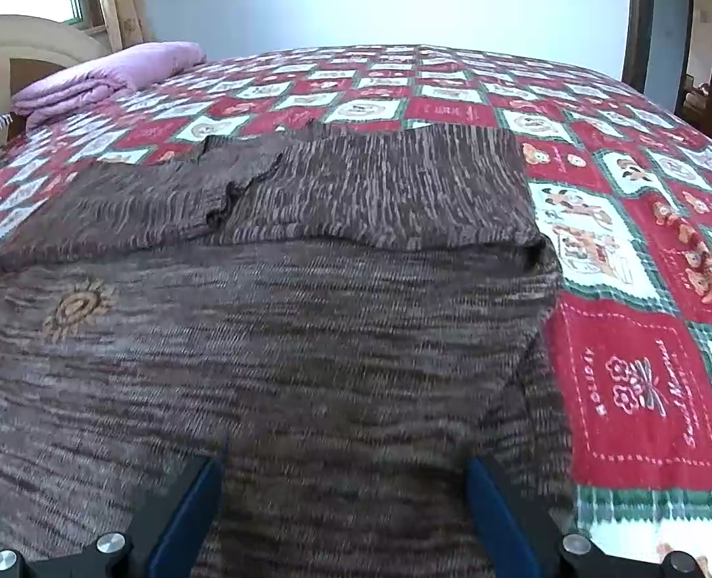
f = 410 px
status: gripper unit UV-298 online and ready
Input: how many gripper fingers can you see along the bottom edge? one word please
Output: two
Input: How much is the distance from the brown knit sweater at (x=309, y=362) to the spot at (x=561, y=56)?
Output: In the real scene, the brown knit sweater at (x=309, y=362) and the spot at (x=561, y=56) are separated by 231.7 centimetres, point to point.
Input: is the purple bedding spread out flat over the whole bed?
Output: no, it's folded up near the head of the bed.
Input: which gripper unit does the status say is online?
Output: unit UV-298
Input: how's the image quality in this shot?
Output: a bit soft and grainy
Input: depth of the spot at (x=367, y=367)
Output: The z-distance from the camera to the spot at (x=367, y=367) is 14.2 centimetres.
